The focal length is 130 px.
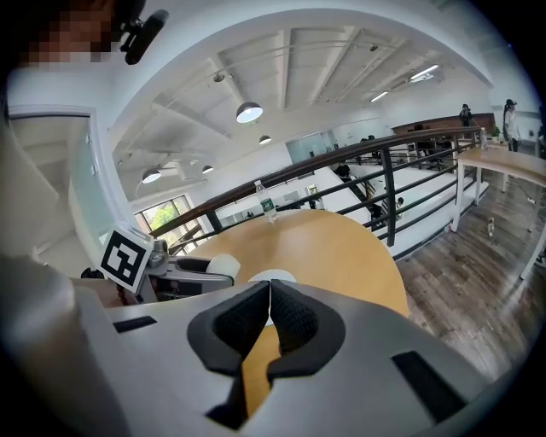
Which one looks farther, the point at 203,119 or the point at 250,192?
the point at 203,119

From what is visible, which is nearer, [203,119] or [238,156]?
[203,119]

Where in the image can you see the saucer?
(275, 276)

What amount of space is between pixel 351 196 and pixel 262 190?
337.5 centimetres

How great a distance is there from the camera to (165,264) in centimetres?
15.0

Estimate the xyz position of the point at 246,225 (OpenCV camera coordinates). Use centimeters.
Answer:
(-16.4, 7.2, 80.5)

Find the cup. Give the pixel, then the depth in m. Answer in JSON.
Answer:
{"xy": [226, 266], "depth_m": 0.205}

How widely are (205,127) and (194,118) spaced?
80.9 cm

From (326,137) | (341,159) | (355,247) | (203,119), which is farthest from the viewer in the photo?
(326,137)

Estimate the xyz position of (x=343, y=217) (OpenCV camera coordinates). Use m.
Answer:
(0.275, 0.011, 0.464)

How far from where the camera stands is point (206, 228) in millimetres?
6249

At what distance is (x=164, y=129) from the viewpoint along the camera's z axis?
2796 millimetres

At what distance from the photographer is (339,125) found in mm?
5678

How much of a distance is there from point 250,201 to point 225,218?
173.1cm

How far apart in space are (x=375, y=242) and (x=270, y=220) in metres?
0.513

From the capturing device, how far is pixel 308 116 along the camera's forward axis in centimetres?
554.4

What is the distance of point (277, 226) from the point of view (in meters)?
0.624

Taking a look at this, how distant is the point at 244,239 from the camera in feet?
2.087

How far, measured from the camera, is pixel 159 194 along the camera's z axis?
372.4 centimetres
